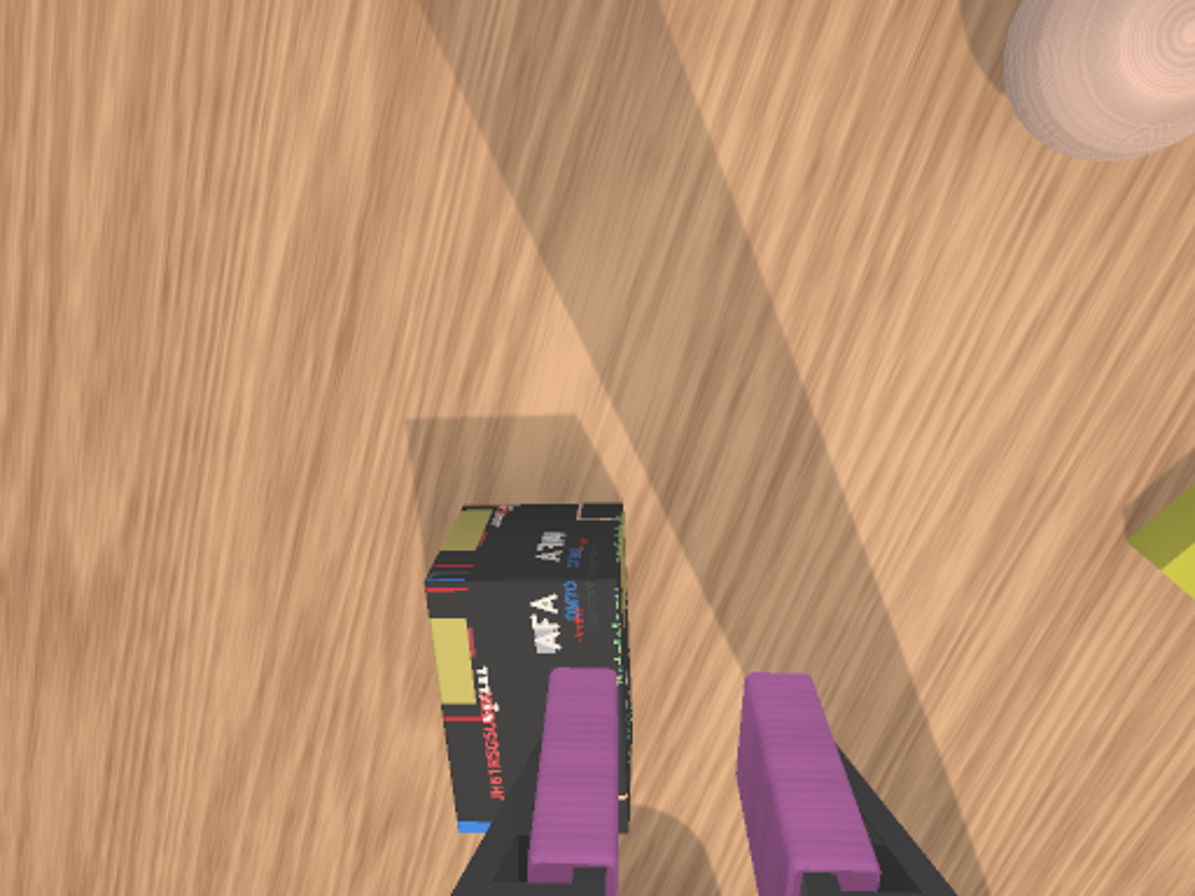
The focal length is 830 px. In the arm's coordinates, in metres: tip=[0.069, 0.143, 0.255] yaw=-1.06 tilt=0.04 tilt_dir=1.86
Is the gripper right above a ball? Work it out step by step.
Ball: pixel (1102, 75)
Going straight down, the gripper lands at: (663, 371)
Offset right in the picture ≈ 0.100 m
Offset up in the picture ≈ 0.089 m
Picture right, in the arm's axes = (cos(yaw), sin(yaw)) = (cos(-1.06), sin(-1.06)) = (0.489, -0.872)
Picture up, in the arm's axes = (-sin(yaw), cos(yaw)) = (0.872, 0.489)
Move = offset right × picture right + offset up × picture up = 0.100 × (0.489, -0.872) + 0.089 × (0.872, 0.489) = (0.127, -0.044) m
New position = tip + move = (0.069, 0.143) + (0.127, -0.044) = (0.196, 0.099) m
Distance to move = √(0.127² + (-0.044)²) = 0.134 m
Lined up (within 0.02 m)? 0.134 ≥ 0.02, so no
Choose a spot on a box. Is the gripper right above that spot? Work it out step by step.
Box: pixel (516, 628)
Going straight down, the gripper lands at: (663, 371)
Offset right in the picture ≈ -0.042 m
Offset up in the picture ≈ -0.067 m
Picture right, in the arm's axes = (cos(yaw), sin(yaw)) = (cos(-1.06), sin(-1.06)) = (0.489, -0.872)
Picture up, in the arm's axes = (-sin(yaw), cos(yaw)) = (0.872, 0.489)
Move = offset right × picture right + offset up × picture up = -0.042 × (0.489, -0.872) + (-0.067) × (0.872, 0.489) = (-0.079, 0.004) m
New position = tip + move = (0.069, 0.143) + (-0.079, 0.004) = (-0.010, 0.147) m
Distance to move = √((-0.079)² + 0.004²) = 0.079 m
Lined up (within 0.02 m)? 0.079 ≥ 0.02, so no
